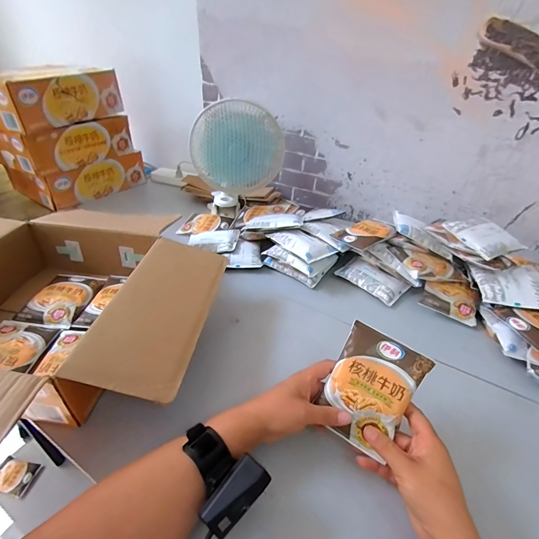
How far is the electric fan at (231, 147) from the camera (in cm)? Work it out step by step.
Endpoints: (236, 98), (236, 197)
Real span ≈ 24.8 cm
Apparent span = 197 - 98 = 99 px
Focal length ≈ 320 px
Distance from the camera = focal length · real span / apparent span = 320 · 24.8 / 99 = 80.2 cm
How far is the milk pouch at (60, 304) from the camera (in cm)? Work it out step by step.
Endpoints: (14, 319), (105, 279)
Real span ≈ 18.1 cm
Apparent span = √((105 - 14)² + (319 - 279)²) = 99 px
Distance from the camera = focal length · real span / apparent span = 320 · 18.1 / 99 = 58.5 cm
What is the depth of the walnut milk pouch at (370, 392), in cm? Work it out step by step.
Endpoints: (397, 340), (346, 441)
Real span ≈ 13.4 cm
Apparent span = √((397 - 346)² + (441 - 340)²) = 113 px
Distance from the camera = focal length · real span / apparent span = 320 · 13.4 / 113 = 37.9 cm
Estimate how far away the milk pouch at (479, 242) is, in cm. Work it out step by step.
Endpoints: (442, 224), (526, 248)
Real span ≈ 16.0 cm
Apparent span = √((526 - 442)² + (248 - 224)²) = 87 px
Distance from the camera = focal length · real span / apparent span = 320 · 16.0 / 87 = 58.9 cm
